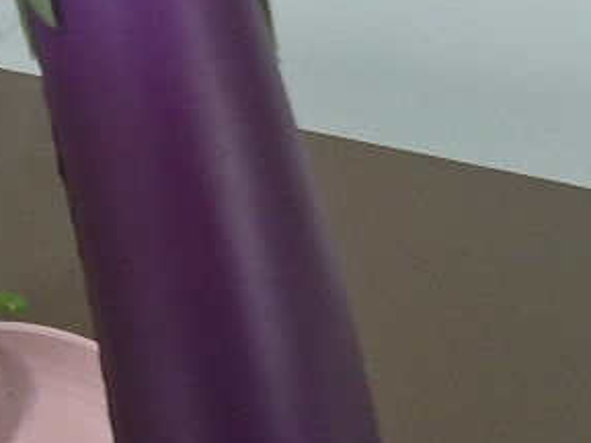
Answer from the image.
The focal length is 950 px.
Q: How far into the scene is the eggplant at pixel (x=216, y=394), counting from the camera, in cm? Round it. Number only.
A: 10
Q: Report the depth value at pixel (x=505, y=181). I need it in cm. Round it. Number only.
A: 35
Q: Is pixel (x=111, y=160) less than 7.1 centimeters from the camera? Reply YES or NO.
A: NO.
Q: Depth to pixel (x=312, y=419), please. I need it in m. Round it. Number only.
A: 0.10
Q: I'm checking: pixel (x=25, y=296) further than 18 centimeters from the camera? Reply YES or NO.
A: YES.
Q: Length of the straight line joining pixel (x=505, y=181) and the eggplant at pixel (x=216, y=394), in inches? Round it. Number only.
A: 11
